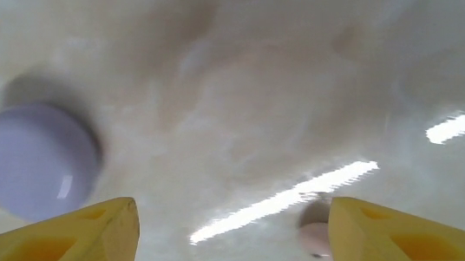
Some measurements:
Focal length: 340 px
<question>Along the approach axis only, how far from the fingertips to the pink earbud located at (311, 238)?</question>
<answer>2.3 centimetres</answer>
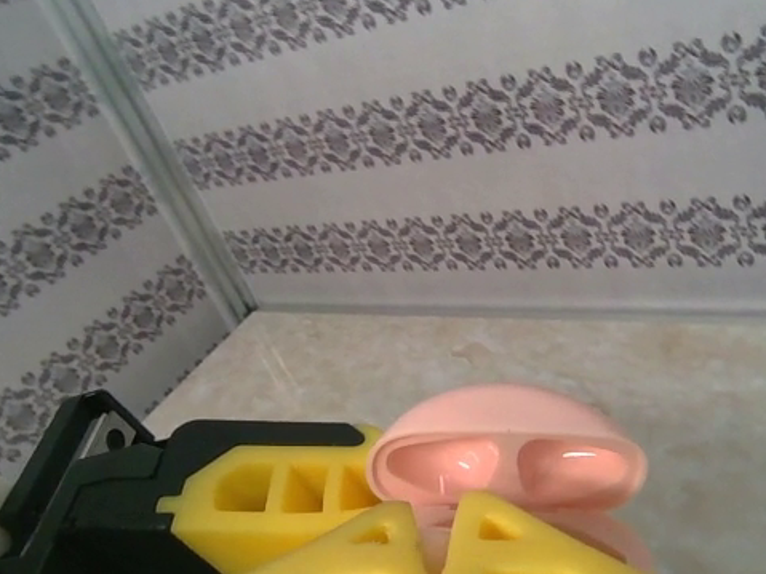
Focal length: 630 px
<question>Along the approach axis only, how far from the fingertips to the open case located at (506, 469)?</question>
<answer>1.5 centimetres</answer>
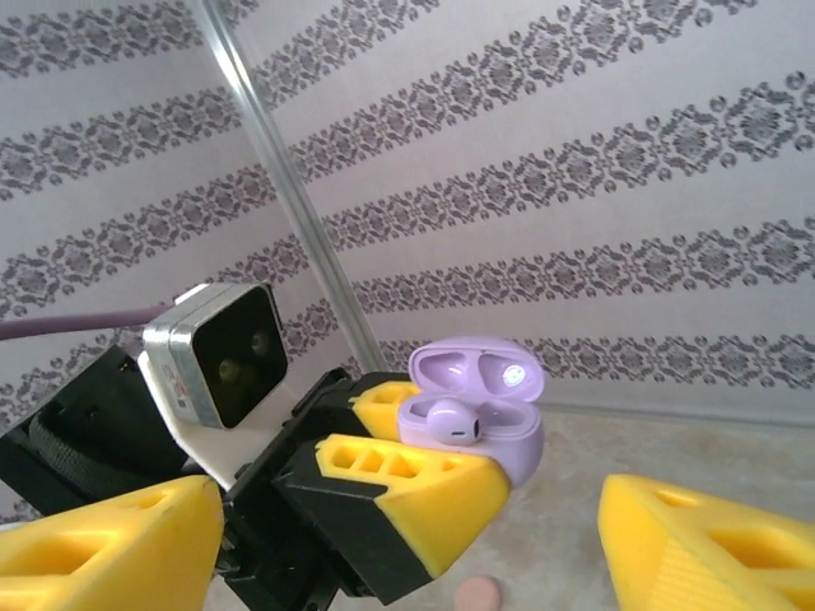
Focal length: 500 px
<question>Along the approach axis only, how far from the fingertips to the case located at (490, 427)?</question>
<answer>6.1 centimetres</answer>
